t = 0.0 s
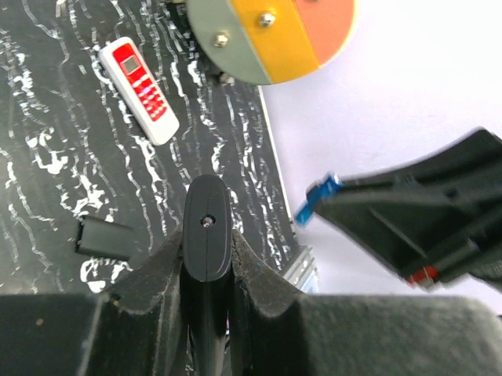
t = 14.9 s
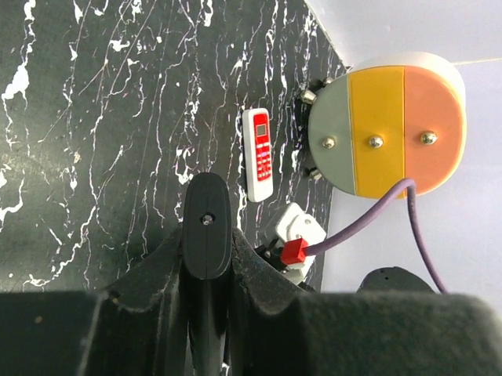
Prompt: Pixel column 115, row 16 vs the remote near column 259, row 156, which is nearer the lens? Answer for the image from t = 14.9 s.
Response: Pixel column 115, row 16

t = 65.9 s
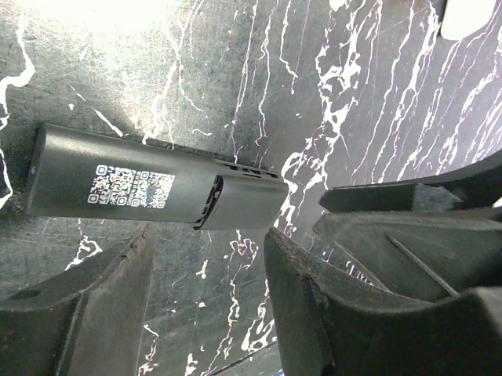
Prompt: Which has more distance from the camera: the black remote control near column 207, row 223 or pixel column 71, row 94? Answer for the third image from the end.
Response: Pixel column 71, row 94

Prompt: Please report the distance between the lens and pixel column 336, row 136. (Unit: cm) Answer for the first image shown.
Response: 78.7 cm

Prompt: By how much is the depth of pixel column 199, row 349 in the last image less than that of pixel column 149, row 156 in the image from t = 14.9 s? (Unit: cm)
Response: 5.7 cm

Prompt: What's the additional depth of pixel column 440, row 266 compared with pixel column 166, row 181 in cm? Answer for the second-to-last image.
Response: 40.9 cm

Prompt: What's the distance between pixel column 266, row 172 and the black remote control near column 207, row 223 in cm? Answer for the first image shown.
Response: 64.1 cm

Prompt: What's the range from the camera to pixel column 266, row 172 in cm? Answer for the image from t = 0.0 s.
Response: 73.9 cm

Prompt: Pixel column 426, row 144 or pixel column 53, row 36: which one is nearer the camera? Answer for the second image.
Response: Pixel column 53, row 36

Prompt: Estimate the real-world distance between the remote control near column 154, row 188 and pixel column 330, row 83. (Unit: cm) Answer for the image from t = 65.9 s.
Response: 14.7 cm

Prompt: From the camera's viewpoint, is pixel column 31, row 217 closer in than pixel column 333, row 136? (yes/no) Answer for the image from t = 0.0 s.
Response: Yes

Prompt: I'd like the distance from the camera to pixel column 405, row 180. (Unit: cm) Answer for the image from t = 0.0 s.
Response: 23.0 cm

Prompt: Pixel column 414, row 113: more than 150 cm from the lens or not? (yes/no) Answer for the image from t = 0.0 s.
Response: No

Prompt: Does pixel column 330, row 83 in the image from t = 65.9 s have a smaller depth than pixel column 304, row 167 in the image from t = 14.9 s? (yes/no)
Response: Yes

